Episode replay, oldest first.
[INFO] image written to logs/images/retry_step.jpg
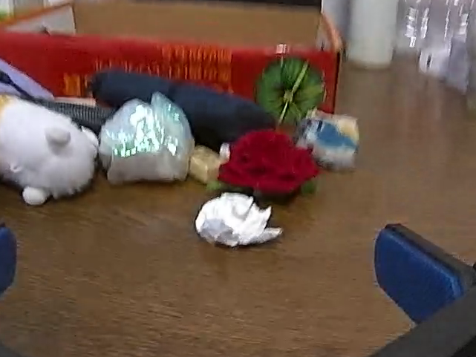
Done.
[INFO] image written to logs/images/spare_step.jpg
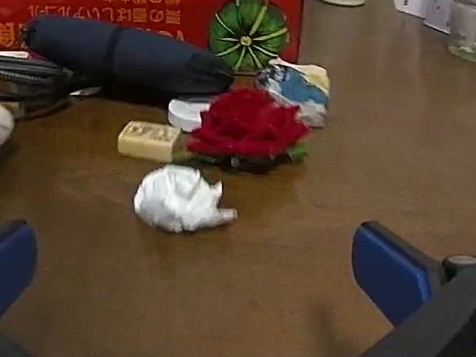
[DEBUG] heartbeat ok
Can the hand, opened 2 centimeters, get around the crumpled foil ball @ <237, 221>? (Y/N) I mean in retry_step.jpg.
N
